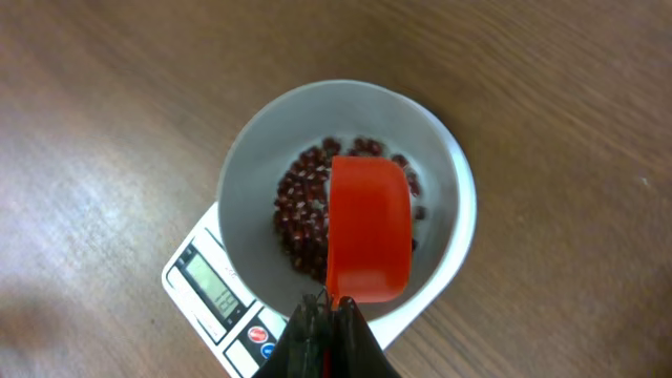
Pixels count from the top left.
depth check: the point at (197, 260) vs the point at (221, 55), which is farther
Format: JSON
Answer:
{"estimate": "point at (221, 55)"}
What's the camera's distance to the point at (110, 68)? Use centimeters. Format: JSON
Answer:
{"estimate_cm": 33.0}
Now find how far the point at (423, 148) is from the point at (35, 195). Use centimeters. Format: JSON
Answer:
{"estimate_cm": 37.3}
